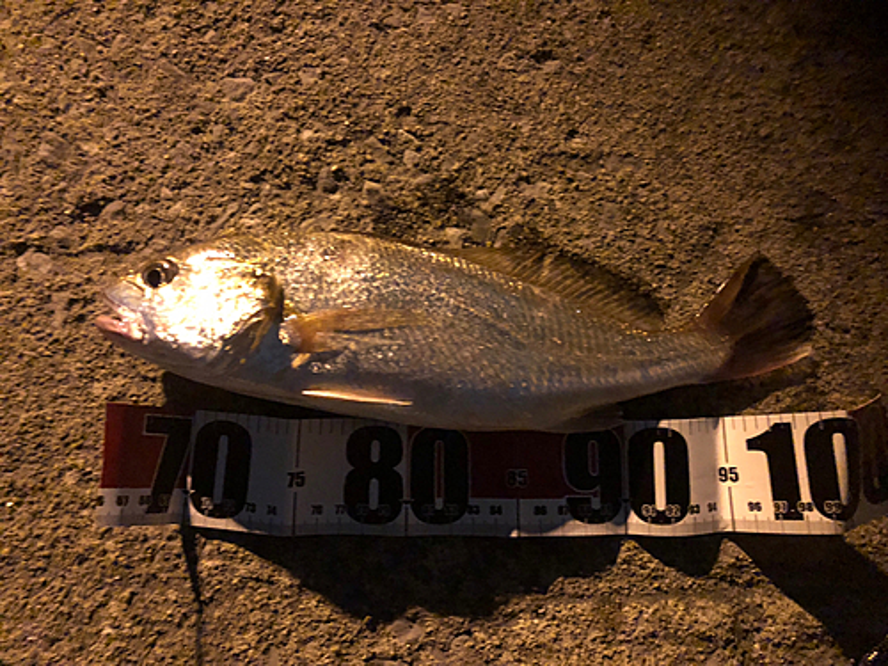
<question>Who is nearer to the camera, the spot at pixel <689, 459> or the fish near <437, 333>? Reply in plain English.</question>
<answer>Between the fish near <437, 333> and the spot at pixel <689, 459>, the nearer to the camera turns out to be the fish near <437, 333>.</answer>
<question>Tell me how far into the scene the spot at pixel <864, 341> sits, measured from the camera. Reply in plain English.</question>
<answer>Judging by eye, the spot at pixel <864, 341> is 32.5 centimeters from the camera.</answer>
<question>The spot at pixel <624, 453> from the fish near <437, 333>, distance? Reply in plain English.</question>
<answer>The vector from the spot at pixel <624, 453> to the fish near <437, 333> has a length of 12.5 centimeters.</answer>
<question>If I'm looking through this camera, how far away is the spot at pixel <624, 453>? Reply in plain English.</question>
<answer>The distance between the lens and the spot at pixel <624, 453> is 31.5 centimeters.</answer>
